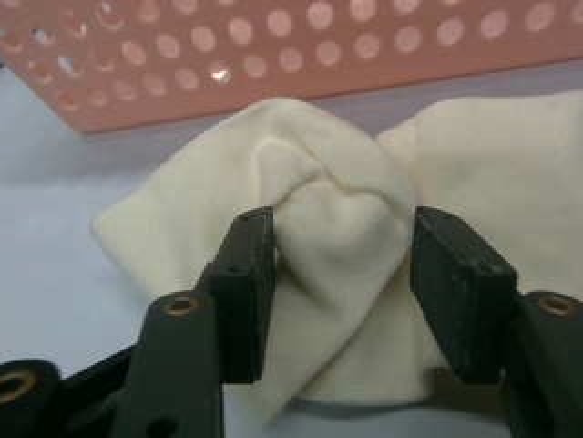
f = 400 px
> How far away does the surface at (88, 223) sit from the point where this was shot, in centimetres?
16.7 centimetres
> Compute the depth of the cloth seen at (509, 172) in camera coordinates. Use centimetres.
9.1 centimetres
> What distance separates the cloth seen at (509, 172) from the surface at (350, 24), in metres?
0.082 metres
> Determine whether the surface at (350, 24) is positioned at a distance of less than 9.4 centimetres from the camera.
No
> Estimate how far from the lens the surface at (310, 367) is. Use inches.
3.4 inches
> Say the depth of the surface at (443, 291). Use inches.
3.0 inches
